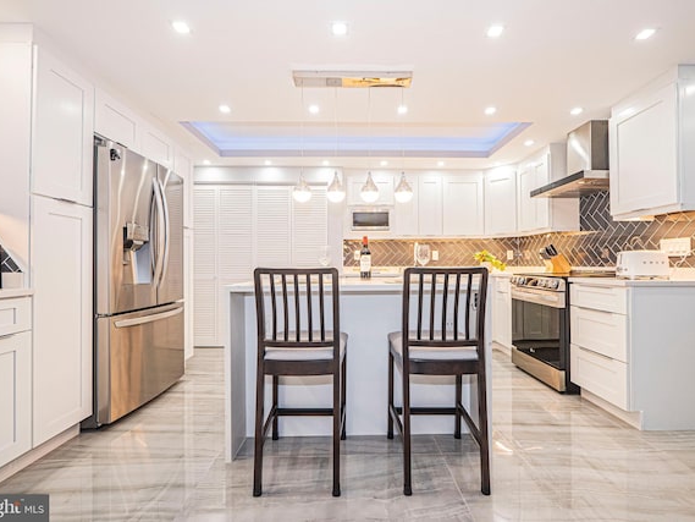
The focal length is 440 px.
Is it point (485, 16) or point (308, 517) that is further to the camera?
point (485, 16)

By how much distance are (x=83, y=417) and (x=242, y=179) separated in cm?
354

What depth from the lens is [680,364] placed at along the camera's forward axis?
2.86 metres

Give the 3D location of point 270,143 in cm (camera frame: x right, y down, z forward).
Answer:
(-96, -146, 549)

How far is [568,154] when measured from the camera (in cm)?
425

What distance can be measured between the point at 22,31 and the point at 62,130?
0.53 meters

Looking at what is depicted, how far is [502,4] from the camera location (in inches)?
86.7

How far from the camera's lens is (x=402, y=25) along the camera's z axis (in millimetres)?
2399

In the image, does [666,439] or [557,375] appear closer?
[666,439]

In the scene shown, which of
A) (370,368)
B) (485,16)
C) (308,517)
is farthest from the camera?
(370,368)

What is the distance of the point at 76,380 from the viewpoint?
2758 mm

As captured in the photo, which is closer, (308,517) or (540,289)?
(308,517)

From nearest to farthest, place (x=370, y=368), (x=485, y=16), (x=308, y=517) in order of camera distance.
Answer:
(x=308, y=517), (x=485, y=16), (x=370, y=368)

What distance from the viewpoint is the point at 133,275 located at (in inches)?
126

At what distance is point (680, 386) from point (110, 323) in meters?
3.80

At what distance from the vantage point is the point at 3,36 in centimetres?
245

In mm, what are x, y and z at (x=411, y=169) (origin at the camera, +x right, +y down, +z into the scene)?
(868, -1250, 5973)

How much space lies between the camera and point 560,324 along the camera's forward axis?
370 centimetres

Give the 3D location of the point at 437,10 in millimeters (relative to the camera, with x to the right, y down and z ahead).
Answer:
(467, -1293, 2257)

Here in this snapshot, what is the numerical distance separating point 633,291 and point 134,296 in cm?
345

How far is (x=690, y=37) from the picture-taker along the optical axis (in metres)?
2.51

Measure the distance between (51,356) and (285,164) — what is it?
12.0ft

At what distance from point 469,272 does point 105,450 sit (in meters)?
2.34
